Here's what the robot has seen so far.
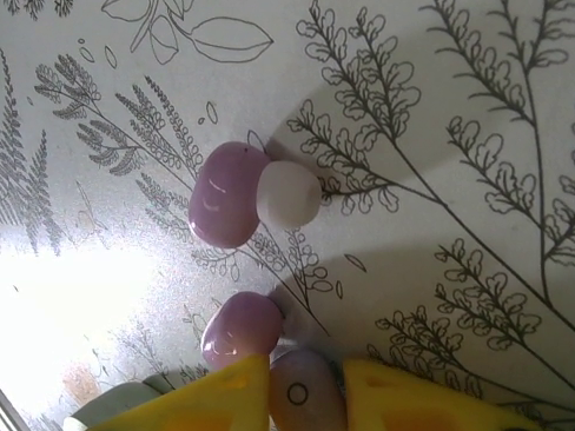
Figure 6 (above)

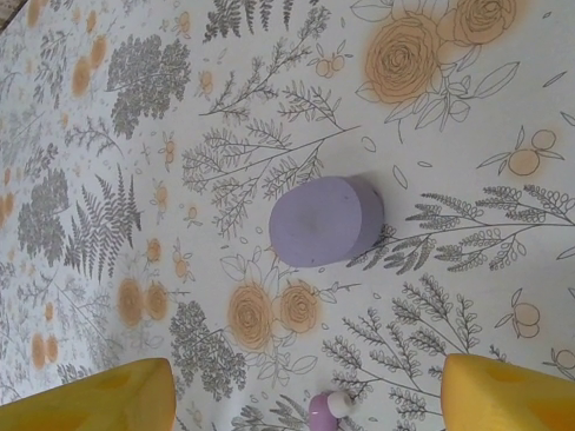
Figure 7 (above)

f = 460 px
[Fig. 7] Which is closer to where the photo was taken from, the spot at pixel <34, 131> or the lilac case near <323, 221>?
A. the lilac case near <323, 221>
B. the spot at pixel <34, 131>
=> A.
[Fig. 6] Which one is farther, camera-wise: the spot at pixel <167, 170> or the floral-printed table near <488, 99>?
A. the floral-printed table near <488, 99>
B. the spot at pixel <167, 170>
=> B.
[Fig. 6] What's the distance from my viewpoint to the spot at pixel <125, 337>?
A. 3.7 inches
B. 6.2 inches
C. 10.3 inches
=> B.
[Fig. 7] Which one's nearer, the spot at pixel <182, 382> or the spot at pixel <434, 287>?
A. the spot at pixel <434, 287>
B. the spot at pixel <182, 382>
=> A.
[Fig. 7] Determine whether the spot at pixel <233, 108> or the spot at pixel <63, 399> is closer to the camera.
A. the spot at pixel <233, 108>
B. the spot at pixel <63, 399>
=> B.
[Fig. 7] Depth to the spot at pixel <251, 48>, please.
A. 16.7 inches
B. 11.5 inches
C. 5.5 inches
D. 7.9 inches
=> B.
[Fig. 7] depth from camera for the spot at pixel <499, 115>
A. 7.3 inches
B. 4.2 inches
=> A.
